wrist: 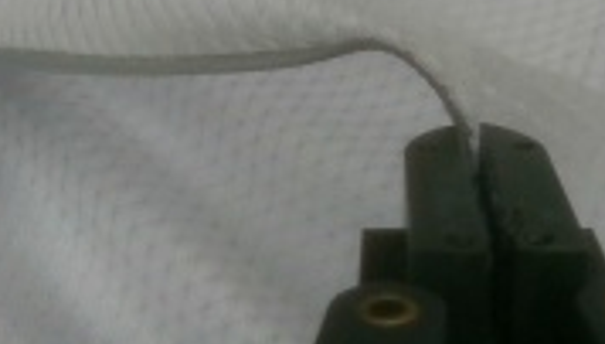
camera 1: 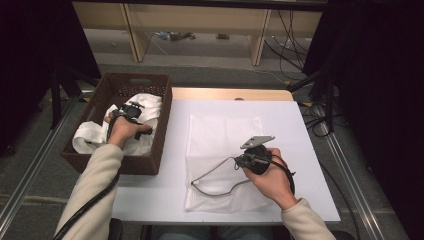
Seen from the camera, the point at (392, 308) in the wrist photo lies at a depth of 7 cm.
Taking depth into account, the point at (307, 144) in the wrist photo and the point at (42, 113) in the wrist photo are 7 cm apart.
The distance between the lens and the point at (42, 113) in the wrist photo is 21 cm.
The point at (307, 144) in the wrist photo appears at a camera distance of 20 cm.
